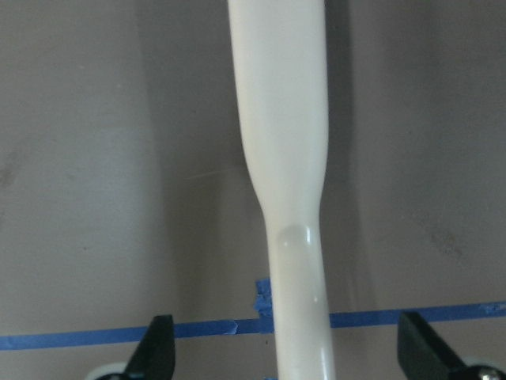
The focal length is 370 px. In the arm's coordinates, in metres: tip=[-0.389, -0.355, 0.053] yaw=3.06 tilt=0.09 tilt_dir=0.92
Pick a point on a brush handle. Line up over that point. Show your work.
Brush handle: at (278, 35)
Going straight down, the gripper lands at: (283, 322)
Gap right in the image ≈ -0.002 m
Gap up in the image ≈ 0.121 m
Image right, in the arm's axes = (cos(yaw), sin(yaw)) = (cos(3.06), sin(3.06)) = (-0.997, 0.082)
Image up, in the arm's axes = (-sin(yaw), cos(yaw)) = (-0.082, -0.997)
Move = gap right × image right + gap up × image up = -0.002 × (-0.997, 0.082) + 0.121 × (-0.082, -0.997) = (-0.008, -0.121) m
New position = tip + move = (-0.389, -0.355) + (-0.008, -0.121) = (-0.397, -0.476) m
Distance to move = √((-0.008)² + (-0.121)²) = 0.121 m
Lined up already (within 0.02 m)? 0.121 ≥ 0.02, so no
